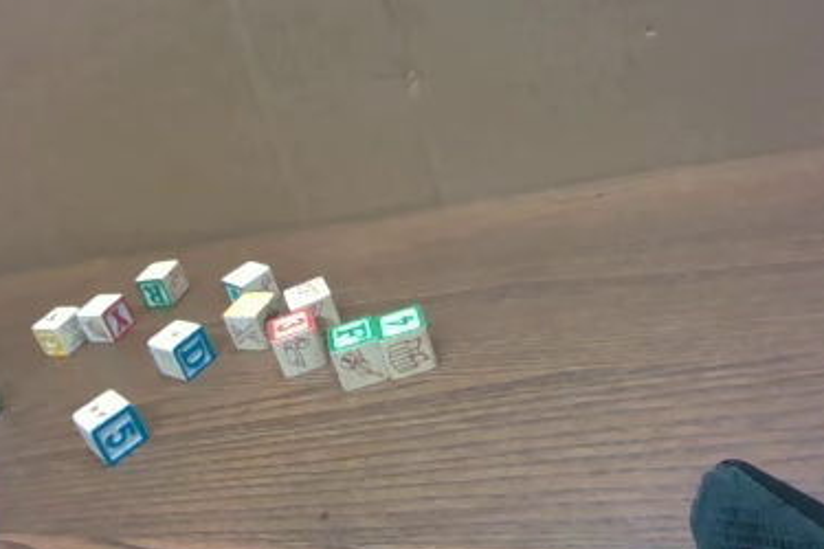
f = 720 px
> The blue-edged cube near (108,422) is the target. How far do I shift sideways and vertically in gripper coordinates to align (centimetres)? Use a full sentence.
The alignment correction needed for the blue-edged cube near (108,422) in the gripper's own frame is 15.7 cm to the left and 21.8 cm down.
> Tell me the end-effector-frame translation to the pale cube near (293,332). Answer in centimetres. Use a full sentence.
Measured from the fingertips in the end effector's frame, the pale cube near (293,332) lies 4.5 cm to the left, 18.1 cm down and 32.5 cm forward.
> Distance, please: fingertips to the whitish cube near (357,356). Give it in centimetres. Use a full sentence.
Distance from the claw tips to the whitish cube near (357,356) is estimated at 34.1 cm.
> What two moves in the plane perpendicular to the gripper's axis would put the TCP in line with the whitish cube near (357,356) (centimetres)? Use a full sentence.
In the end effector's frame, pointing the fingers straight at the whitish cube near (357,356) calls for a shift of 0.3 cm to the left and 17.7 cm down.
